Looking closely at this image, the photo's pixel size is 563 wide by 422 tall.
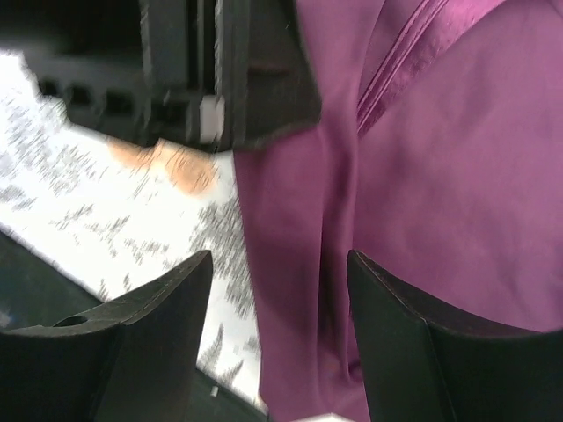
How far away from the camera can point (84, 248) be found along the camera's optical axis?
23.2 centimetres

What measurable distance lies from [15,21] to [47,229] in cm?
20.4

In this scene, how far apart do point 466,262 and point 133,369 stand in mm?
165

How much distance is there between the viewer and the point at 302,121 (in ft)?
0.469

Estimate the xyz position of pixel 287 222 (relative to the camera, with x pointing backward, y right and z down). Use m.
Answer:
(-0.175, 0.003, 0.004)

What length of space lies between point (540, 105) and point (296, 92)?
11.4 centimetres

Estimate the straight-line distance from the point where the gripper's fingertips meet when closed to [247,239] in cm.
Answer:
3.8

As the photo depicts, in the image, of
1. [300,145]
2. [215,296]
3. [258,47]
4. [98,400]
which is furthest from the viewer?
[215,296]

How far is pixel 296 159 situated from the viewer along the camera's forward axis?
0.555ft

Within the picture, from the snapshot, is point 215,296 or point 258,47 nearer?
point 258,47

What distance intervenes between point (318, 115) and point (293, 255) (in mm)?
70

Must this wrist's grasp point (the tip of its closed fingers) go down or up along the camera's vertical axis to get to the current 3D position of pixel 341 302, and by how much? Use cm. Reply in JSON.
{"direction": "down", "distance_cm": 2.9}

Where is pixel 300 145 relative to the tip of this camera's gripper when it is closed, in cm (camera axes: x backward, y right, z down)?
(-1.9, 1.0, -5.3)

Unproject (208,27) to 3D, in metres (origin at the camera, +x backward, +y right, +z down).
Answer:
(-0.078, -0.017, -0.043)

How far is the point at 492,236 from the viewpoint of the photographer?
0.564 feet

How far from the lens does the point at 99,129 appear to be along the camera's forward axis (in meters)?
0.101

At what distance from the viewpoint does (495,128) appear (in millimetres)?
161

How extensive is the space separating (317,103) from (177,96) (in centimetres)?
8.6

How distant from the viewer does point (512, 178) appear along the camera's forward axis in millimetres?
164

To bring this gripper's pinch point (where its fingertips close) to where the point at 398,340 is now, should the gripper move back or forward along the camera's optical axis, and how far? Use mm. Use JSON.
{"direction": "back", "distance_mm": 66}

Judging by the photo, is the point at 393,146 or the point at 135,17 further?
the point at 393,146

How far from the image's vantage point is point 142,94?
0.076 metres

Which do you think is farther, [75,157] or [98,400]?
[75,157]

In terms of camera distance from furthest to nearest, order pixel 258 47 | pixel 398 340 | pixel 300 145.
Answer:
1. pixel 300 145
2. pixel 258 47
3. pixel 398 340

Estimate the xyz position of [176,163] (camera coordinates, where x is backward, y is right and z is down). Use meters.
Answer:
(-0.201, -0.062, -0.030)

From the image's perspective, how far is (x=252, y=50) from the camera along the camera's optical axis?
10.7cm
